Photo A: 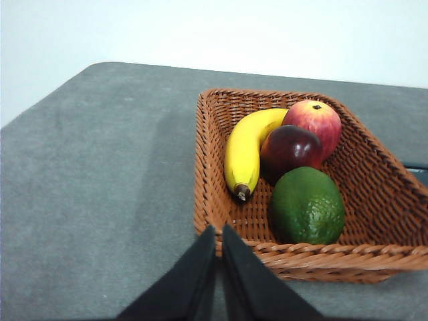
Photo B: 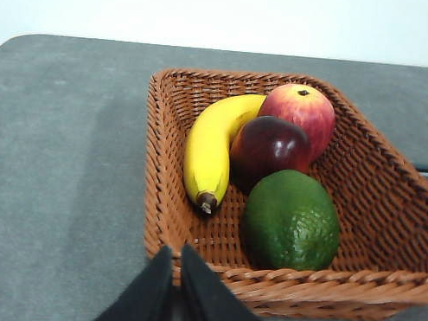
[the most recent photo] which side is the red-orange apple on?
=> right
